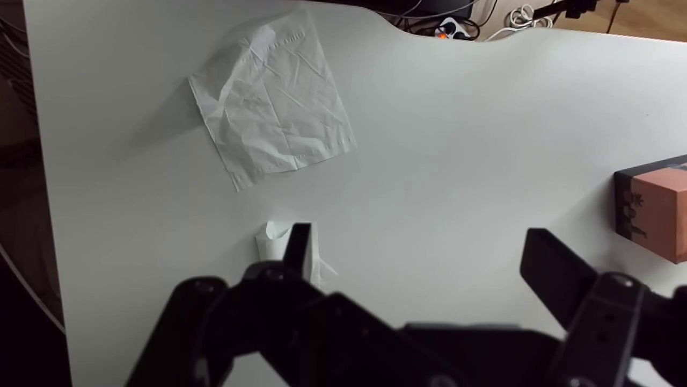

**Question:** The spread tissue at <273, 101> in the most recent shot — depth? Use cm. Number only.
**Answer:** 59.7

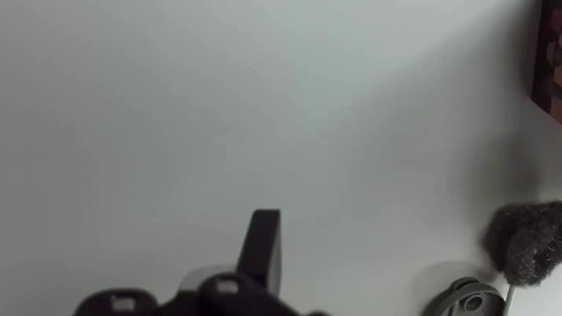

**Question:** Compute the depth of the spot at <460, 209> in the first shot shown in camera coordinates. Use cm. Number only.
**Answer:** 67.1

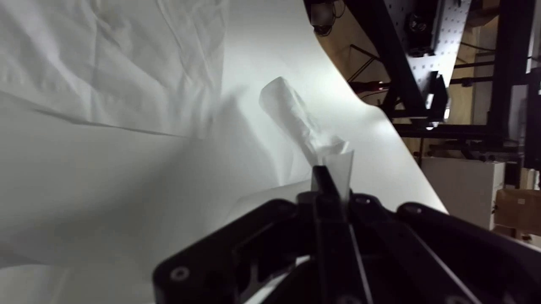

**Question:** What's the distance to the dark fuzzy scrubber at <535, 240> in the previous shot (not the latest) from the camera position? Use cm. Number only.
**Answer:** 51.8

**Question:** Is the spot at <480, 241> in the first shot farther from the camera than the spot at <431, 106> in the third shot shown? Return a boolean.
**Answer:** True

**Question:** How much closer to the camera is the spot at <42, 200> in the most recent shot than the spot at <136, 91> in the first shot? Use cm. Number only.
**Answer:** 39.8

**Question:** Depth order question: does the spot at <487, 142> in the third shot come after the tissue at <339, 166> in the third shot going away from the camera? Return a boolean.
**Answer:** True

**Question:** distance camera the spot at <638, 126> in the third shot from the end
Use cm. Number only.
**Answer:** 64.6

